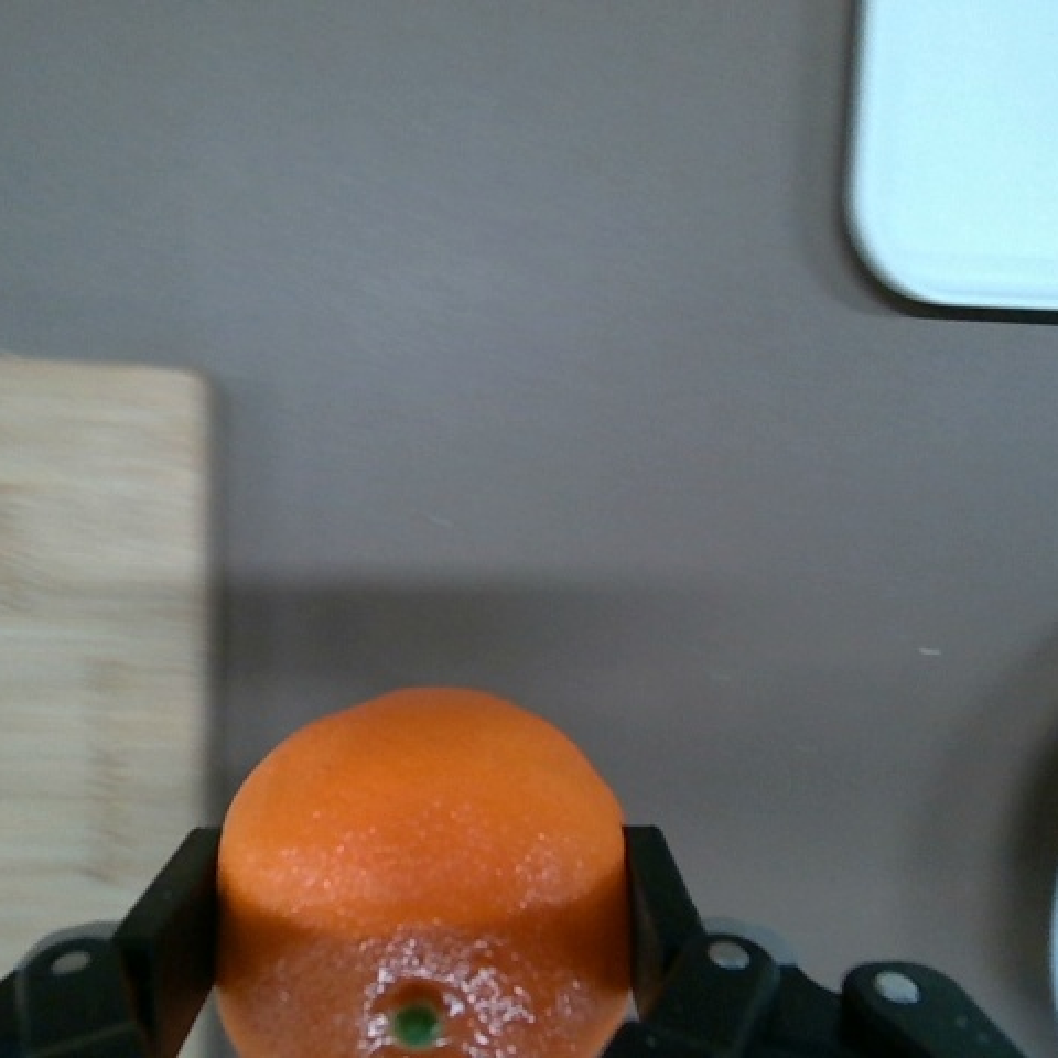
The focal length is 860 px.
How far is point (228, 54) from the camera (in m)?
0.24
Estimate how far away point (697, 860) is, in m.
0.29
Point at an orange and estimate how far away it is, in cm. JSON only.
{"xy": [424, 887], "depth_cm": 12.7}
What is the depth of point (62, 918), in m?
0.25
